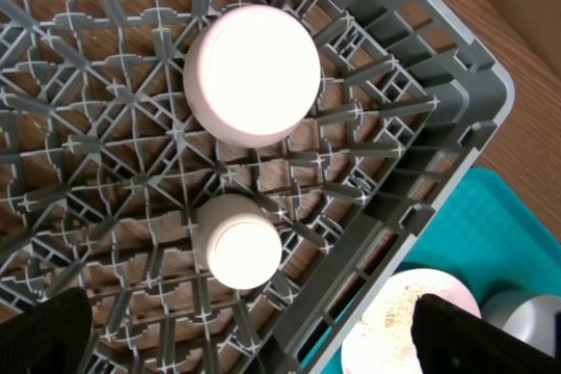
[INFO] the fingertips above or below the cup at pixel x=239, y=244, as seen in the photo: Below
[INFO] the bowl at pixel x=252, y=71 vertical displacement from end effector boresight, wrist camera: Up: 3.9 cm
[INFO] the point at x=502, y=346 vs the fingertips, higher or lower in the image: Lower
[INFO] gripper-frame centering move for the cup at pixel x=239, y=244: Left: 0.9 cm, down: 7.1 cm
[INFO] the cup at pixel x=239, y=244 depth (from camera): 24.2 cm
